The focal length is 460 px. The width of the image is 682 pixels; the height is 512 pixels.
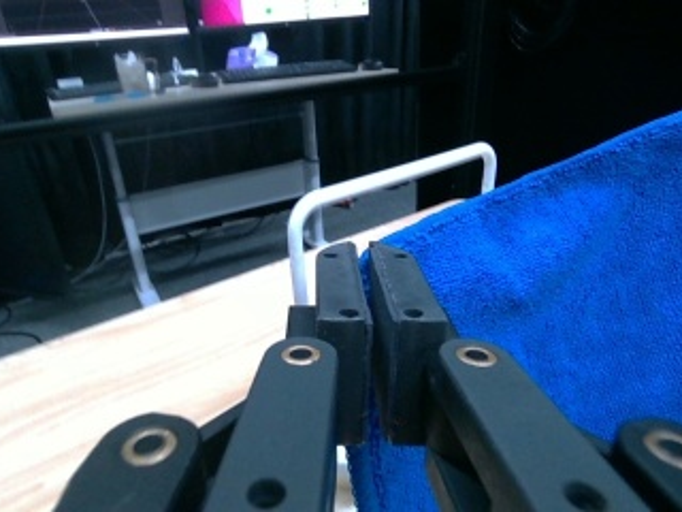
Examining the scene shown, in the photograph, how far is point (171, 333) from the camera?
0.450 meters

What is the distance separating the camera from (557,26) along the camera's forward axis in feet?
4.403

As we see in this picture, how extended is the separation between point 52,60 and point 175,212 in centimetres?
69.3

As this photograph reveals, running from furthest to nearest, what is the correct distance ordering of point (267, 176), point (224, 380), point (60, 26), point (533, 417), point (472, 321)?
point (267, 176), point (60, 26), point (224, 380), point (472, 321), point (533, 417)

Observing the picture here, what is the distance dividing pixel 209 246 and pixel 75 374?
1708 millimetres

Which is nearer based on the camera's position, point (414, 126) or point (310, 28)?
point (310, 28)

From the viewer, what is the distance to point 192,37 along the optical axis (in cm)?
150.9

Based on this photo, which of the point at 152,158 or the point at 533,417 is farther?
the point at 152,158

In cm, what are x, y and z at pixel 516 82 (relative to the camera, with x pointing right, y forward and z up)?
(54.9, 147.9, 54.5)

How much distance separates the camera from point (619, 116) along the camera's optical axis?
129.2 centimetres

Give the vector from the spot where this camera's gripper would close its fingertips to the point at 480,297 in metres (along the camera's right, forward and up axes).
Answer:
(0.040, 0.032, -0.005)

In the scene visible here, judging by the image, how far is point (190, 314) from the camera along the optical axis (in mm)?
479

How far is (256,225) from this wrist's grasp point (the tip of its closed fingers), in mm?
2191

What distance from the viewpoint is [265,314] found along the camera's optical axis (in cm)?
47.5

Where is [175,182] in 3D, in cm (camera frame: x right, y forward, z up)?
(-72.9, 199.9, 32.3)

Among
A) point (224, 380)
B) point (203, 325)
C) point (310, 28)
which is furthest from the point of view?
point (310, 28)

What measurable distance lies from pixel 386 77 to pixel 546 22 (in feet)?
1.631

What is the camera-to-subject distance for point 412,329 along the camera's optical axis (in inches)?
3.09

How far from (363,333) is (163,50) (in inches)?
72.31

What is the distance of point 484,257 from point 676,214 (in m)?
0.088

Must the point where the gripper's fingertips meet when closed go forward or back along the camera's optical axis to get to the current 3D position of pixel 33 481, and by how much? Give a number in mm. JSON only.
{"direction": "forward", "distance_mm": 191}

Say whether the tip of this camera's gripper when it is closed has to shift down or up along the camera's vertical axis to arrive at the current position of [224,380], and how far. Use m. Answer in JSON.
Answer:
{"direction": "down", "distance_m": 0.099}

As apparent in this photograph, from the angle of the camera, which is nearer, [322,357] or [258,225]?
[322,357]

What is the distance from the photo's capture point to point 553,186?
16.5 cm

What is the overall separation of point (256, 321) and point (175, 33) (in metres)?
1.357

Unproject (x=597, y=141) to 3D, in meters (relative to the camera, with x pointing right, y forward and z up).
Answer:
(0.734, 1.362, 0.327)

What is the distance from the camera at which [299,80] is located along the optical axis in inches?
54.27
